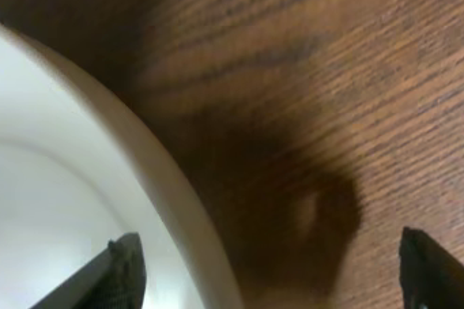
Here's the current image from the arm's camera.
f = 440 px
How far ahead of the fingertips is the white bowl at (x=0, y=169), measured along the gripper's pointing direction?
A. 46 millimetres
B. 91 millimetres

A

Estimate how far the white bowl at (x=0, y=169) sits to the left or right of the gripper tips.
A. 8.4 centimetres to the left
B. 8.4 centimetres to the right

A

